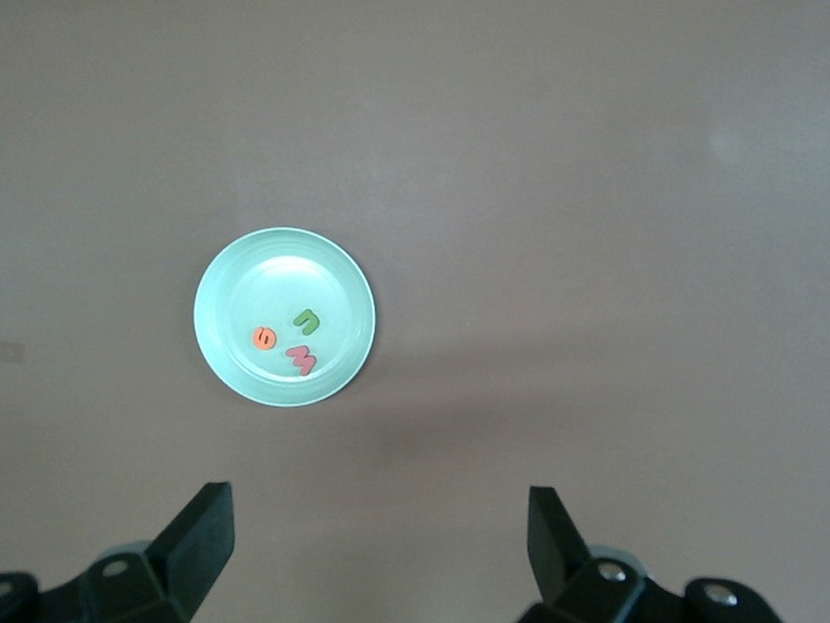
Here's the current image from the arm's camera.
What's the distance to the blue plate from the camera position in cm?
I'd estimate 57.1cm.
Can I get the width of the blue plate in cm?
My estimate is 19.8cm.
